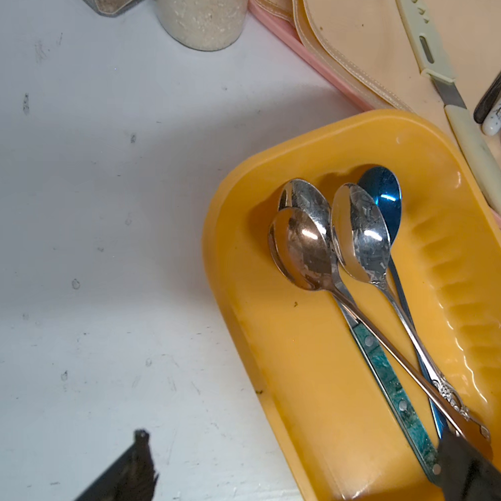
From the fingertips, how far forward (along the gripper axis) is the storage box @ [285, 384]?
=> Roughly 97 millimeters
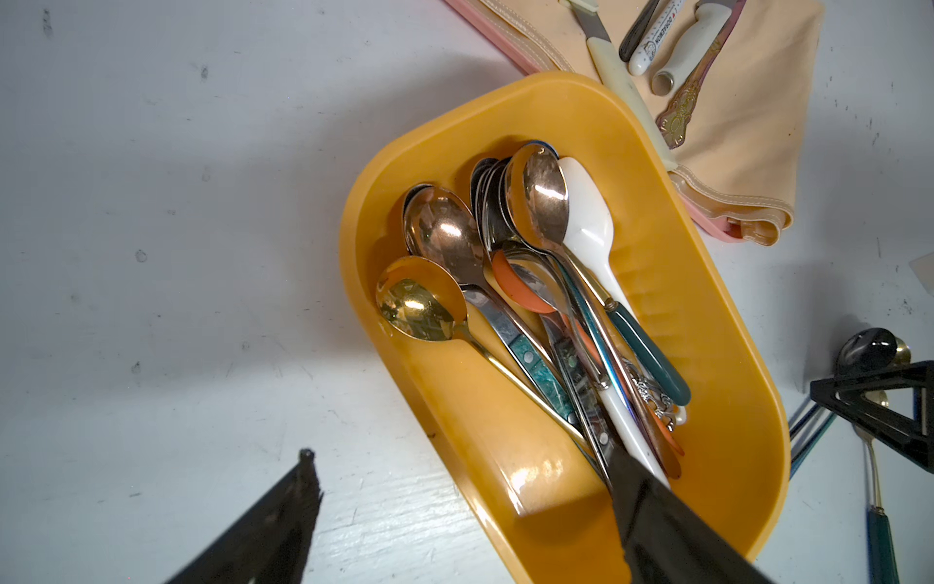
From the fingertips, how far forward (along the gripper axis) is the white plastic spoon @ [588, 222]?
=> Roughly 131 millimeters
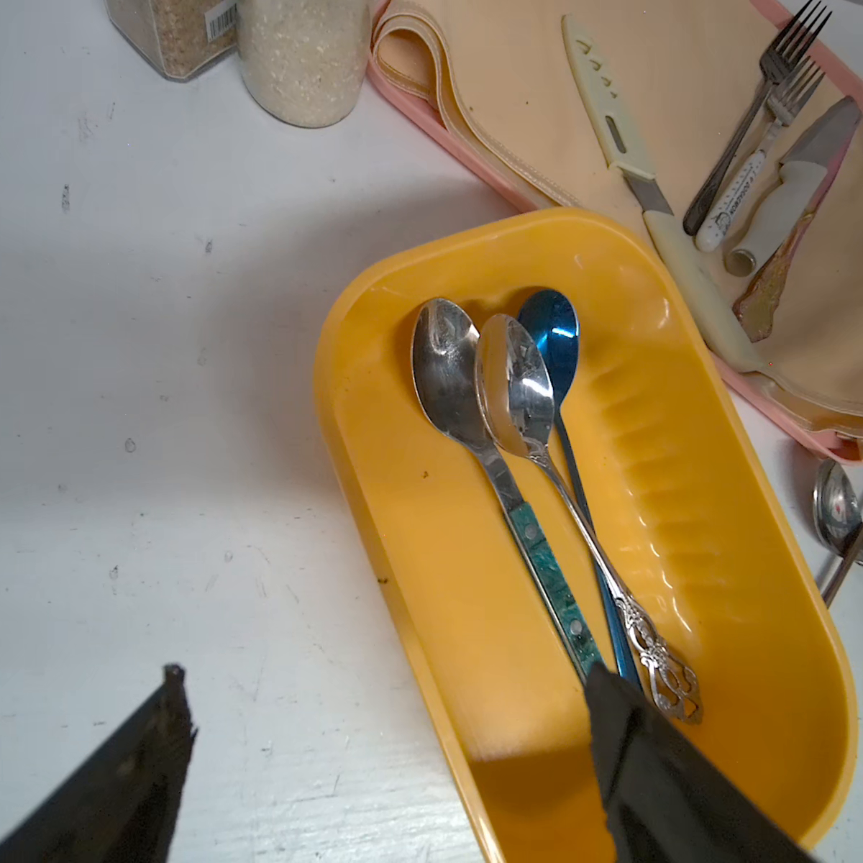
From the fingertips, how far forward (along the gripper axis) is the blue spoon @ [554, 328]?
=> Roughly 155 millimeters
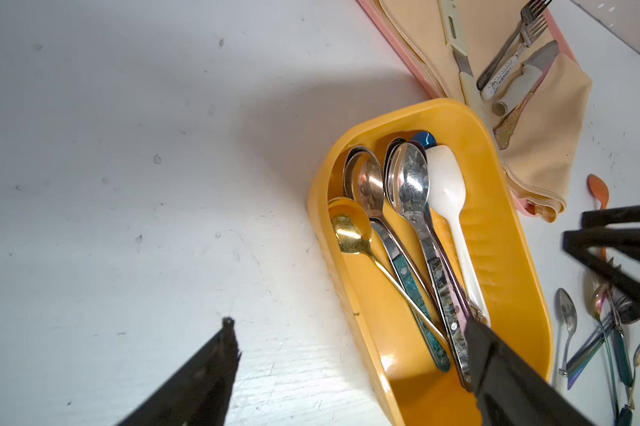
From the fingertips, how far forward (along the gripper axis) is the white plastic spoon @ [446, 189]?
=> Roughly 154 millimeters
